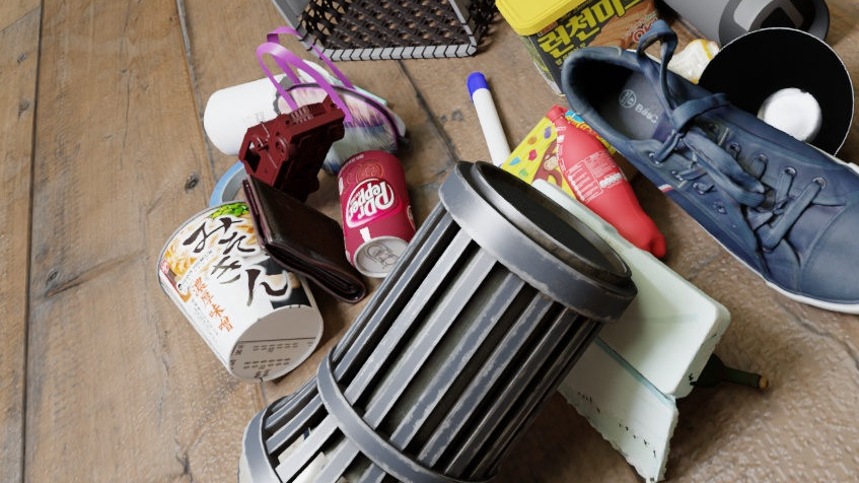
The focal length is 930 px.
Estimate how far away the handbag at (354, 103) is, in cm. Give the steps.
Edges: (267, 37), (396, 153)
True span: about 17.0 cm
Span in pixels = sqrt((396 - 267)^2 + (153 - 37)^2) = 173 px
Distance = focal length * true span / span in pixels = 930 * 17.0 / 173 = 91.4 cm
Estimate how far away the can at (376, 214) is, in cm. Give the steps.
Edges: (365, 151), (382, 278)
True span: about 11.7 cm
Span in pixels = sqrt((382 - 365)^2 + (278 - 151)^2) = 128 px
Distance = focal length * true span / span in pixels = 930 * 11.7 / 128 = 85.0 cm
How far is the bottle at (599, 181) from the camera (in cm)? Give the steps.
Edges: (557, 106), (655, 256)
True span: about 13.9 cm
Span in pixels = sqrt((655 - 557)^2 + (256 - 106)^2) = 179 px
Distance = focal length * true span / span in pixels = 930 * 13.9 / 179 = 72.2 cm
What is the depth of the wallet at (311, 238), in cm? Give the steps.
Edges: (249, 175), (362, 298)
True span: about 14.9 cm
Span in pixels = sqrt((362 - 249)^2 + (298 - 175)^2) = 167 px
Distance = focal length * true span / span in pixels = 930 * 14.9 / 167 = 83.0 cm
